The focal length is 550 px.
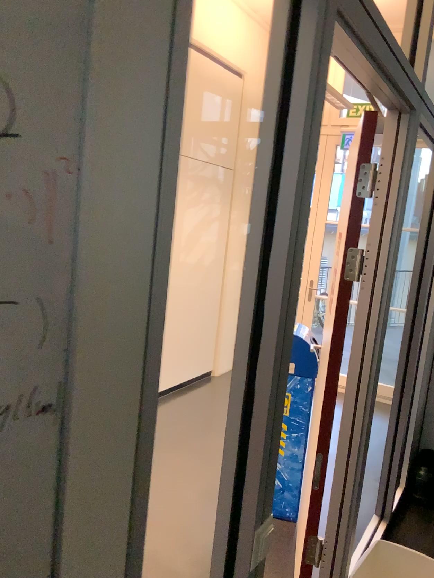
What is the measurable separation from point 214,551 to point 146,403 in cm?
63

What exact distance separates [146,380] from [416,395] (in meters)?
2.75

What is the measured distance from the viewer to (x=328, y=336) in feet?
6.80

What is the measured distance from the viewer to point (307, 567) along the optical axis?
7.06 ft

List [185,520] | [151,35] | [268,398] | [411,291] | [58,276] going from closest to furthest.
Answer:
1. [58,276]
2. [151,35]
3. [268,398]
4. [411,291]
5. [185,520]

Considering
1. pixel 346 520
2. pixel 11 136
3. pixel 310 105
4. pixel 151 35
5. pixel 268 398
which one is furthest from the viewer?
pixel 346 520

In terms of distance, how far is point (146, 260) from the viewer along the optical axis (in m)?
0.63

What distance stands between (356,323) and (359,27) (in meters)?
1.05

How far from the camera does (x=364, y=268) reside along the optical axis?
1967mm

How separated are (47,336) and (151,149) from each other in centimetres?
24

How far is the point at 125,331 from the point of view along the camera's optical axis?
62 cm

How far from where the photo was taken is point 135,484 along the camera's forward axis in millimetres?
687

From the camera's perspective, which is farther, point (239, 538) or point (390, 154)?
point (390, 154)

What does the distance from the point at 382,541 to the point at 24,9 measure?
9.04 feet

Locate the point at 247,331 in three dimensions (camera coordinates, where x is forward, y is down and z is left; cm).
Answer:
(108, 8, -6)

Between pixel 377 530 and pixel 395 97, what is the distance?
82.0 inches

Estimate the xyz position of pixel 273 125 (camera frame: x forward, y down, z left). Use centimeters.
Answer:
(105, -31, -11)

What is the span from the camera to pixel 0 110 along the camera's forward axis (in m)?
0.41

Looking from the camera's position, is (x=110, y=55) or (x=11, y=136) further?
(x=110, y=55)

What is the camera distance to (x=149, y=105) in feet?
1.92

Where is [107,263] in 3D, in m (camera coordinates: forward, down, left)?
(0.57, -0.03, 0.11)

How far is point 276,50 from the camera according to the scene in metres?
1.03

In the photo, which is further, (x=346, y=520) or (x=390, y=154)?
(x=346, y=520)
